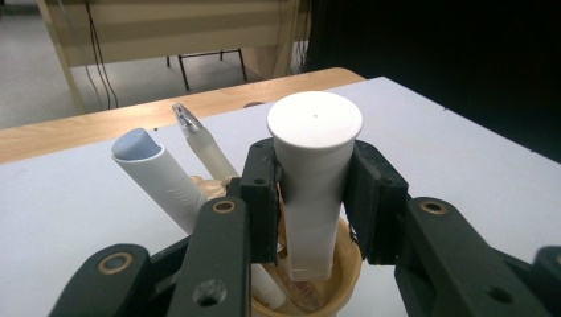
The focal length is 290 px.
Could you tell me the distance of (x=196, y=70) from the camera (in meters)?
2.105

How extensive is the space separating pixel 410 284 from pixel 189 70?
2243 millimetres

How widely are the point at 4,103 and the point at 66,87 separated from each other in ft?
1.042

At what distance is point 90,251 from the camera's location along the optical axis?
0.203 m

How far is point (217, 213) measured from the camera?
7.0cm

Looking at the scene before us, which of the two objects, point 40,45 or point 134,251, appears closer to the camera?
point 134,251

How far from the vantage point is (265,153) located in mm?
98

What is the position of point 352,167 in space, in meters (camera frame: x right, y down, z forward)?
(0.024, 0.003, 0.097)

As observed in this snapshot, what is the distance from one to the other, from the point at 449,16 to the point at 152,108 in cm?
93.0

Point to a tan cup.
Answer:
(344, 263)

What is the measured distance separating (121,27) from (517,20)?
144.5cm

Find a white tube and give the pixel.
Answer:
(315, 152)

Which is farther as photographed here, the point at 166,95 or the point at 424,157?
the point at 166,95

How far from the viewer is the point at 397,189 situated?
0.252 ft

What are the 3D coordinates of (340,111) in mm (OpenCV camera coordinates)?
(19, -15, 93)

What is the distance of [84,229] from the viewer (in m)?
0.217

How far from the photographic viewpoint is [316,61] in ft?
4.897

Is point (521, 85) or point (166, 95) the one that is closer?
point (521, 85)

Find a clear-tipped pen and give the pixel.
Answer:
(201, 141)

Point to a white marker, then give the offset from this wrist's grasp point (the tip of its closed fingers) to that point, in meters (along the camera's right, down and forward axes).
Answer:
(159,175), offset (-0.044, 0.003, -0.030)

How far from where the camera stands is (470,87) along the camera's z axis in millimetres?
860
